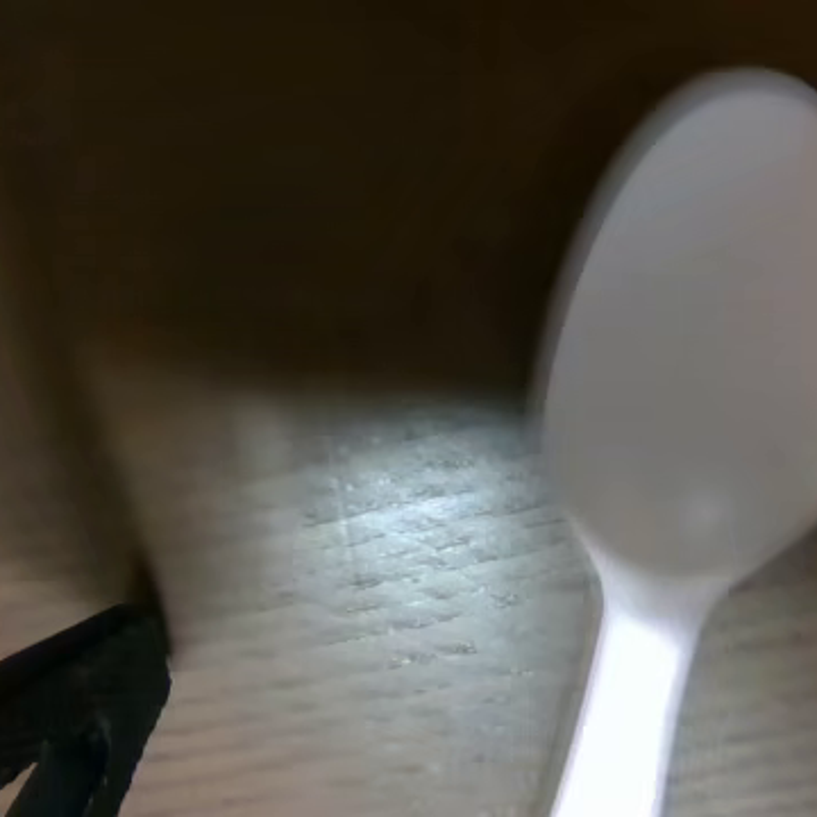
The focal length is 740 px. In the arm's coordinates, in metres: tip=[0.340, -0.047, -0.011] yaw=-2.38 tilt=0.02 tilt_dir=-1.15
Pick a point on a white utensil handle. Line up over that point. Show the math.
White utensil handle: pixel (613, 775)
Where the gripper would land: (502, 654)
Gap right in the picture ≈ 0.016 m
Gap up in the picture ≈ -0.022 m
Picture right, in the arm's axes = (cos(yaw), sin(yaw)) = (cos(-2.38), sin(-2.38)) = (-0.724, -0.690)
Picture up, in the arm's axes = (-sin(yaw), cos(yaw)) = (0.690, -0.724)
Move = gap right * picture right + gap up * picture up = 0.016 * (-0.724, -0.690) + (-0.022) * (0.690, -0.724) = (-0.027, 0.005) m
New position = tip + move = (0.340, -0.047) + (-0.027, 0.005) = (0.313, -0.042) m
Length of the move = sqrt((-0.027)^2 + 0.005^2) = 0.027 m
Already lined up (within 0.02 m)? 0.027 >= 0.02, so no
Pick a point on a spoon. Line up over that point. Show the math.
Spoon: pixel (720, 364)
Where the gripper would land: (502, 654)
Gap right in the picture ≈ 0.023 m
Gap up in the picture ≈ 0.043 m
Picture right, in the arm's axes = (cos(yaw), sin(yaw)) = (cos(-2.38), sin(-2.38)) = (-0.724, -0.690)
Picture up, in the arm's axes = (-sin(yaw), cos(yaw)) = (0.690, -0.724)
Move = gap right * picture right + gap up * picture up = 0.023 * (-0.724, -0.690) + 0.043 * (0.690, -0.724) = (0.013, -0.047) m
New position = tip + move = (0.340, -0.047) + (0.013, -0.047) = (0.353, -0.094) m
Length of the move = sqrt(0.013^2 + (-0.047)^2) = 0.049 m
Already lined up (within 0.02 m)? 0.049 >= 0.02, so no
